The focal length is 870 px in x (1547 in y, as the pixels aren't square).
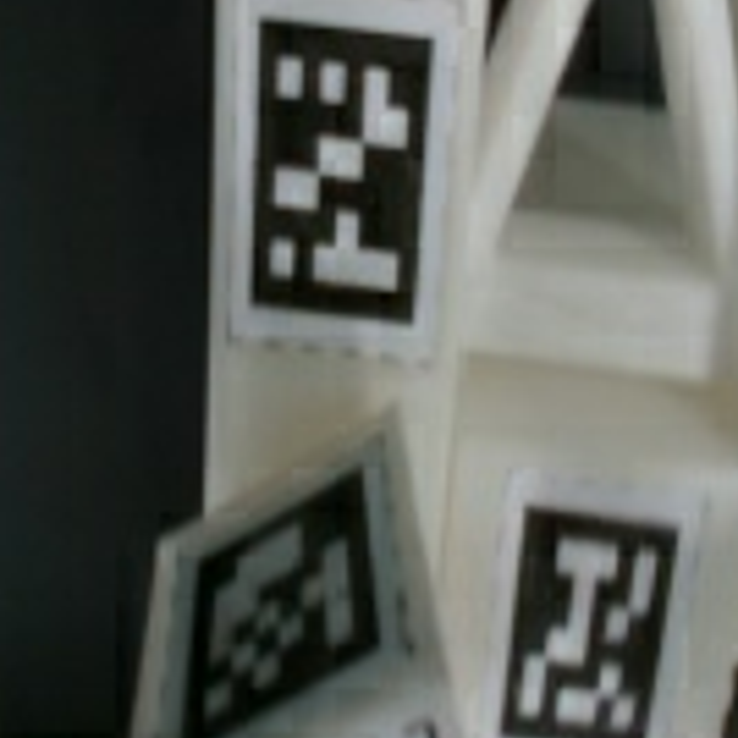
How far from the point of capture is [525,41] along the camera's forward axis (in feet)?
0.357

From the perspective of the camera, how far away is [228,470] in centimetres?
11.1

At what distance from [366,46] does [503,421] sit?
0.034 metres

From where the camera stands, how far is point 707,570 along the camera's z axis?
0.119 meters

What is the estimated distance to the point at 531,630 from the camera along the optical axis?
11.9cm

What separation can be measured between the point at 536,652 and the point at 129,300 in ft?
0.407

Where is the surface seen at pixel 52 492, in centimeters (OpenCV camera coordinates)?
(-8.2, 1.8, 22.0)

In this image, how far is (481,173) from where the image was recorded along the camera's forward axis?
0.111 m

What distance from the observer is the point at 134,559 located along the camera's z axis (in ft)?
0.742

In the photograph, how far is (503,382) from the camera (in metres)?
0.117

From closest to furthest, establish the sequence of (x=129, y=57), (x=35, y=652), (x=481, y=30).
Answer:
(x=481, y=30)
(x=129, y=57)
(x=35, y=652)

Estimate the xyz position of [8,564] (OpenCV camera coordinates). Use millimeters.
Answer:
(-95, 29, 224)

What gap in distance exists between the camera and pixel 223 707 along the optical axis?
8.5cm

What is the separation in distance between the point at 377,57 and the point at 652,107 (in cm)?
12.6

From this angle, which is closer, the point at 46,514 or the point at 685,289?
the point at 685,289

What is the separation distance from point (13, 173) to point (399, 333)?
129mm

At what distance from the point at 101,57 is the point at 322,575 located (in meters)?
0.129

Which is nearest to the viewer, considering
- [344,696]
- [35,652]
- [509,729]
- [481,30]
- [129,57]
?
[344,696]

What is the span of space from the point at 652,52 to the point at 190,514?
0.425 ft

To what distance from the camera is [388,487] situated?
0.315 feet

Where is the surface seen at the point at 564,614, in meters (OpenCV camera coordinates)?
(0.026, 0.018, 0.119)

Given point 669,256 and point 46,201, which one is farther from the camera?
point 46,201

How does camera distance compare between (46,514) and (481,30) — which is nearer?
(481,30)
